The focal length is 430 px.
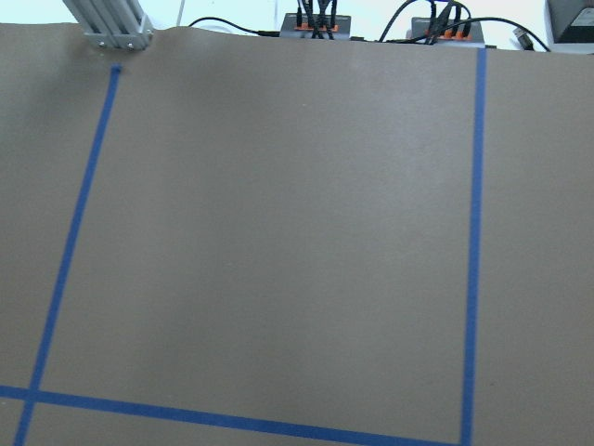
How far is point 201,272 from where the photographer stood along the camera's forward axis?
1.372 feet

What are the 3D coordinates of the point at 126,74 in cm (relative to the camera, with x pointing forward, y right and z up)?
(47.9, -19.1, 16.4)

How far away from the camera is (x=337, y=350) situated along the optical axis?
396 millimetres

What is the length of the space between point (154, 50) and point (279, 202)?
0.23 meters

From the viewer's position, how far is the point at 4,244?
1.415 ft

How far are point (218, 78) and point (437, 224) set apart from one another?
282 millimetres

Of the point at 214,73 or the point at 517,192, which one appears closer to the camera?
the point at 517,192

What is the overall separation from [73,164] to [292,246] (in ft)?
0.81

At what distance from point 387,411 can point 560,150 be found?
31.4 cm

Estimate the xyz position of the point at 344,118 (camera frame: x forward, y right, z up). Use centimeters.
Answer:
(45.6, 5.1, 11.0)

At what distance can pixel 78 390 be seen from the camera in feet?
1.29

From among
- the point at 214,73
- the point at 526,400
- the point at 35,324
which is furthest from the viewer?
the point at 214,73

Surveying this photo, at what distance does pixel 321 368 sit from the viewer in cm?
39.2

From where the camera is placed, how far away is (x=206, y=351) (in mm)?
399

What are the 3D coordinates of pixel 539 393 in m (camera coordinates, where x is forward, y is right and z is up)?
(0.382, 0.217, -0.154)

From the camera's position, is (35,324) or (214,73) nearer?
(35,324)

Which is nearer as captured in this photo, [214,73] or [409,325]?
[409,325]

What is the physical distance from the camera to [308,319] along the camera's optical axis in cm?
40.4

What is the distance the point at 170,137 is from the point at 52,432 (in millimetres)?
301

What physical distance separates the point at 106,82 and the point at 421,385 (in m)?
0.45

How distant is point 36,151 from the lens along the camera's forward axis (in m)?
0.46

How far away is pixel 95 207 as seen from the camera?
43.9 centimetres

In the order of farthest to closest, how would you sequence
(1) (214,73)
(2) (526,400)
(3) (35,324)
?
(1) (214,73)
(3) (35,324)
(2) (526,400)
